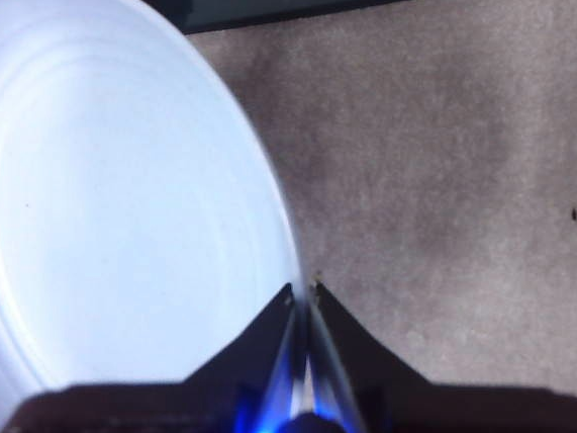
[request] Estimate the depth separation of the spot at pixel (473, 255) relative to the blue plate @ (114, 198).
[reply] 44 mm
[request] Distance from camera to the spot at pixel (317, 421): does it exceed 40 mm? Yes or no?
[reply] yes
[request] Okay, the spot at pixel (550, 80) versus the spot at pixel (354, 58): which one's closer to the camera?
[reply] the spot at pixel (550, 80)
